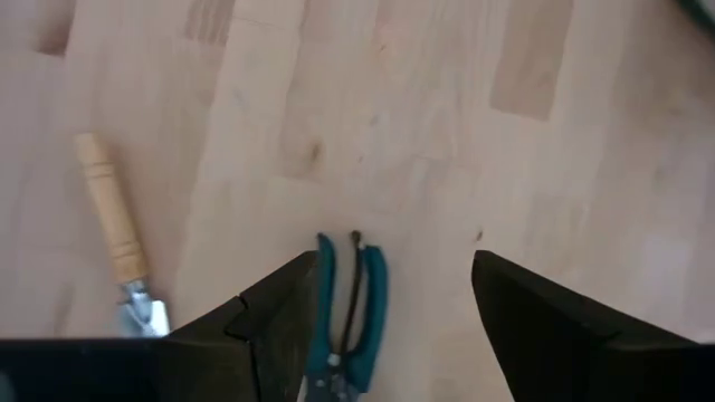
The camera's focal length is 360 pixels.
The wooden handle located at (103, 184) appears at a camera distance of 23.1 cm.
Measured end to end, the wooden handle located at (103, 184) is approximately 10.1 cm.
